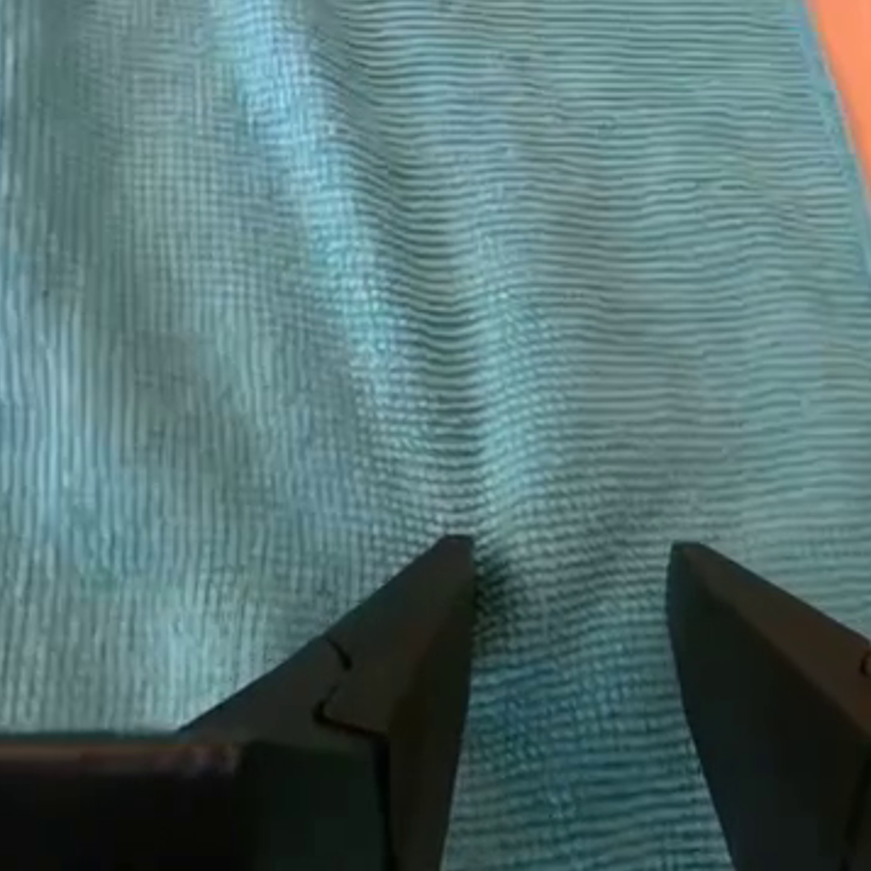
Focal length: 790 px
> to point at the teal towel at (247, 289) how must the gripper move in left right and up down
(Unit: metres)
left: 0.050, up: 0.037
> What's the approach-axis offset to the teal towel from the fingertips? (Unit: metres) Just the number.
0.022
